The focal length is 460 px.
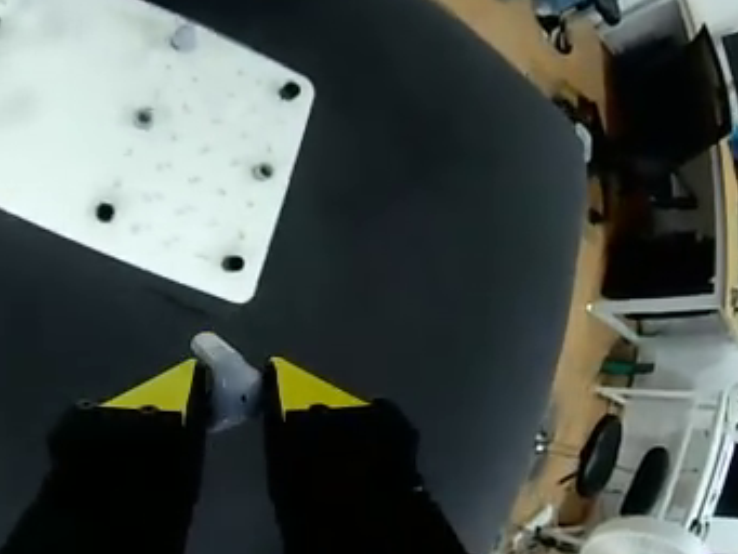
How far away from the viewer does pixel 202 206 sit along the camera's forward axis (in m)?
0.26

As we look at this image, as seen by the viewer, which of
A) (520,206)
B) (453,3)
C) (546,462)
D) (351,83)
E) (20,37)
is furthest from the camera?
(546,462)

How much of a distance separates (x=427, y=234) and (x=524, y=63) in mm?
1768

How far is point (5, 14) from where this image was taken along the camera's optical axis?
0.17 m

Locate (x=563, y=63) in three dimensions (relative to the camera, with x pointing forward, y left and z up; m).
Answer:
(1.992, -1.044, 0.991)

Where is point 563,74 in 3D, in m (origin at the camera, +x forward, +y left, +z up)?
(1.973, -1.020, 0.923)

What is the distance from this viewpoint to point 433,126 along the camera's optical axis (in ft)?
1.23

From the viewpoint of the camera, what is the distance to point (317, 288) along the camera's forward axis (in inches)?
12.09

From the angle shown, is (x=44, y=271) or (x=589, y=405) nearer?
(x=44, y=271)

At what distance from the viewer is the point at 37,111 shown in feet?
0.64

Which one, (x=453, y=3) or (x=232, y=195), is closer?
(x=232, y=195)

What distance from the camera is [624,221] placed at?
7.538 feet

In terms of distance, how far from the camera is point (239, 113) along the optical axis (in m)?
0.27

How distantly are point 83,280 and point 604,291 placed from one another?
238.5 cm

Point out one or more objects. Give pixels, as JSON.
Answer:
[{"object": "small pale earbud", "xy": [223, 379]}]

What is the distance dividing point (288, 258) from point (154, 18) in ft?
0.60

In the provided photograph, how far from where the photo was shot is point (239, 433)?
27.6cm

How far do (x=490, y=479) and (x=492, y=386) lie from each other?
100mm
